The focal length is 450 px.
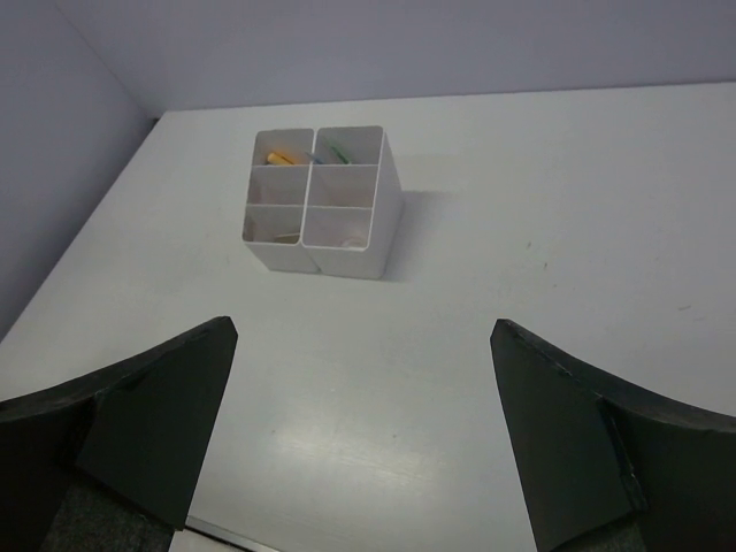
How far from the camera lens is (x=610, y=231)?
54.3 cm

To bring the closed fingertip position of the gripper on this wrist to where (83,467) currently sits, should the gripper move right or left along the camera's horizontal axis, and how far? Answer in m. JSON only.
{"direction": "left", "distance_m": 0.044}

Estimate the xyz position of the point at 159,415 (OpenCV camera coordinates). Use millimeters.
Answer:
(-49, 32, 101)

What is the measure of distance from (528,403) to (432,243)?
499mm

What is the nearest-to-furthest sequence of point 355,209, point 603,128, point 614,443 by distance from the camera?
point 614,443 → point 355,209 → point 603,128

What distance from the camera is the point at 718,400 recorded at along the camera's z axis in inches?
16.48

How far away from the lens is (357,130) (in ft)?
1.87

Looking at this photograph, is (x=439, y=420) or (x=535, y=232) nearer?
(x=439, y=420)

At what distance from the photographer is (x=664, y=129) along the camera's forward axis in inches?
23.71

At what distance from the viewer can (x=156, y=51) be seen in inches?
33.73

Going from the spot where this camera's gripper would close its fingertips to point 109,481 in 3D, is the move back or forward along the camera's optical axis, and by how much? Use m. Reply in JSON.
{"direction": "back", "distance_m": 0.066}

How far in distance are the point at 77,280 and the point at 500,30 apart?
2.604 ft

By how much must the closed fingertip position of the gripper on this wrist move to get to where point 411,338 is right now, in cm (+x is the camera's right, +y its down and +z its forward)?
(4.5, 5.9, 39.1)

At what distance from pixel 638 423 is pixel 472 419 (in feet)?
1.41

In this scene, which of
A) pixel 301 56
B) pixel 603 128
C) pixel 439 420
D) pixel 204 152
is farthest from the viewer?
pixel 204 152

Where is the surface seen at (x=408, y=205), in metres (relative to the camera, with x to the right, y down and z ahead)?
(0.044, -0.098, 0.654)

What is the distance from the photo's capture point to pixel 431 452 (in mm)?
465

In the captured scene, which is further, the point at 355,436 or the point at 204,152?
the point at 204,152

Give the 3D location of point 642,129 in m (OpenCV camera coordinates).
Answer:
(0.362, -0.197, 0.612)

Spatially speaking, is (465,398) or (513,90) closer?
(465,398)

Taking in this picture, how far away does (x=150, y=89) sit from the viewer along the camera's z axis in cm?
95.9

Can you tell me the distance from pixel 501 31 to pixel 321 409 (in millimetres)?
578

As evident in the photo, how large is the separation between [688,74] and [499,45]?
10.45 inches

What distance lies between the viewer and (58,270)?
799mm

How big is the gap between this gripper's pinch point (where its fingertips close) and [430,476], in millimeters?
362

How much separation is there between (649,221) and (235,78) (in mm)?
754

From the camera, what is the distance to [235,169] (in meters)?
0.81
